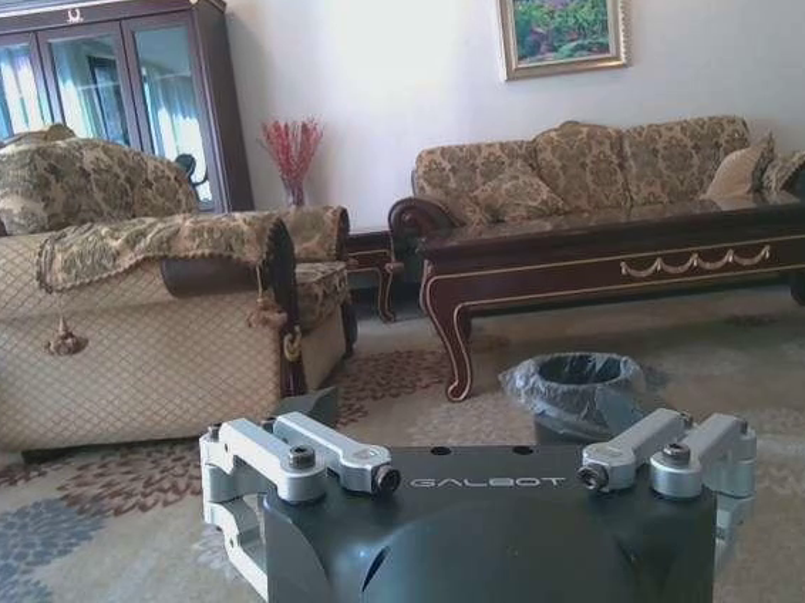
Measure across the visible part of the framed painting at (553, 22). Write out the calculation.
Physical size: about 79.0 cm
Opposite edges: (501, 28), (624, 14)
Size in the image = sqrt((624 - 501)^2 + (28 - 14)^2) = 124 px
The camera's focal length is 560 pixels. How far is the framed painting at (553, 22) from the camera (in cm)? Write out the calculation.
Depth = focal length * physical size / size in the image = 560 * 79.0 / 124 = 356.8 cm
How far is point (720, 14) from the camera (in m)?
3.581
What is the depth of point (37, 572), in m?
1.117
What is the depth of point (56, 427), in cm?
161.2
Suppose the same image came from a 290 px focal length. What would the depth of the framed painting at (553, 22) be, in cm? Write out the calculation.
Depth = focal length * physical size / size in the image = 290 * 79.0 / 124 = 184.8 cm
